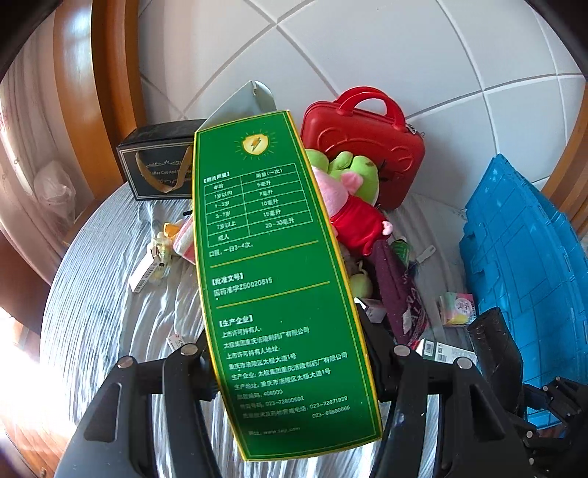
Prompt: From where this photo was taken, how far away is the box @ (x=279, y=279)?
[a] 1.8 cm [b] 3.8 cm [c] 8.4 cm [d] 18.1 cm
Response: [c] 8.4 cm

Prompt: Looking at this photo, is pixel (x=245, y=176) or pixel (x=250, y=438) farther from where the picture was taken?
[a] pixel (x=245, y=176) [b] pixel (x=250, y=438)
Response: [a] pixel (x=245, y=176)

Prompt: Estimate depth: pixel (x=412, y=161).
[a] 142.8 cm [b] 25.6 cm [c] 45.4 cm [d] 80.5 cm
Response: [c] 45.4 cm

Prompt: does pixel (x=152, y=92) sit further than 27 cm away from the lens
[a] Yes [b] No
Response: [a] Yes

